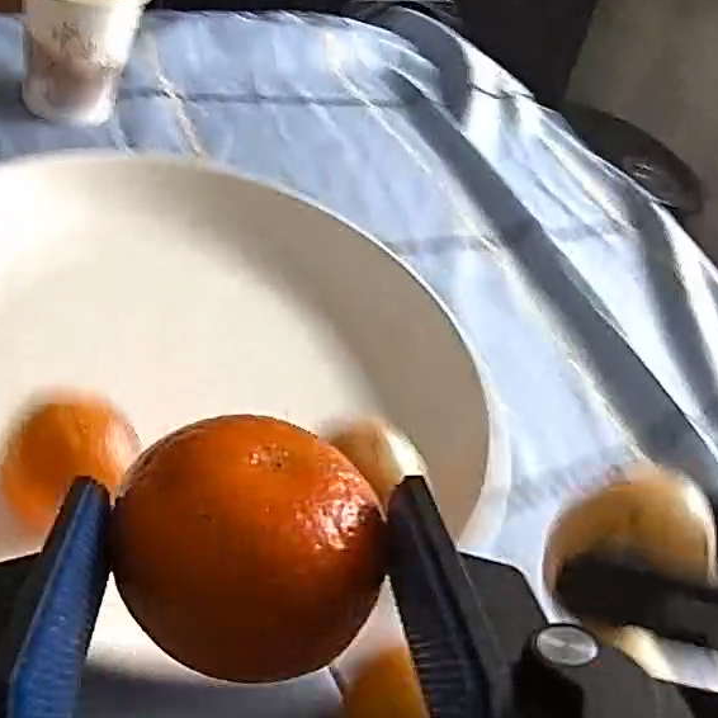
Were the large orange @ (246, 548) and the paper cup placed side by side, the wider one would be the paper cup.
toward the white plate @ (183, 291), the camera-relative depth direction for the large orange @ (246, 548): farther
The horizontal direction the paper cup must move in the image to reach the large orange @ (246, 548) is right.
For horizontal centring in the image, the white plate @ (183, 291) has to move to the right.
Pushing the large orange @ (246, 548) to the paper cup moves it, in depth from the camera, farther
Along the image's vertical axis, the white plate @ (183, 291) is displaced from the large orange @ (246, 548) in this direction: up.
